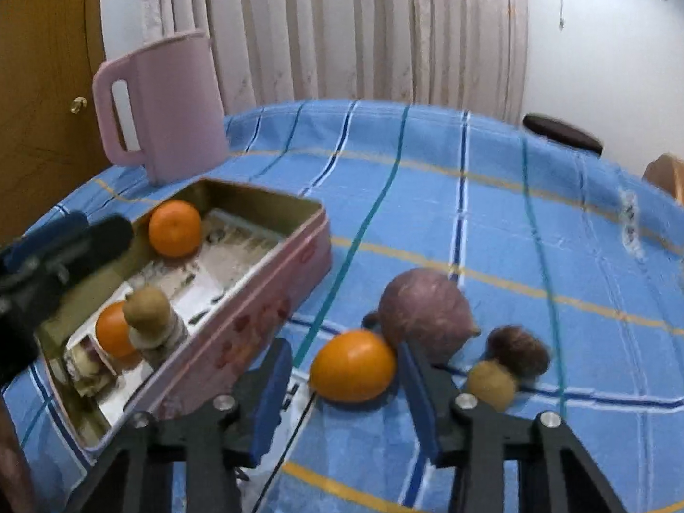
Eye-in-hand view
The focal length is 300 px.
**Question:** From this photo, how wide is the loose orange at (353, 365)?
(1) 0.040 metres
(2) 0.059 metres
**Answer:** 1

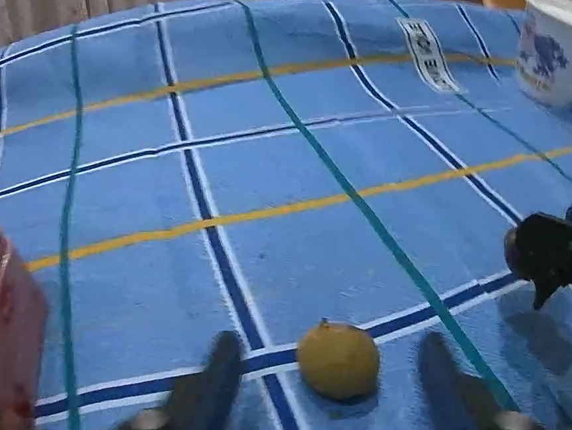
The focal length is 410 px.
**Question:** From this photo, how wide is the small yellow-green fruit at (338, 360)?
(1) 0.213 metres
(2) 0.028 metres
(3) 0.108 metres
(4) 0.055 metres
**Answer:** 2

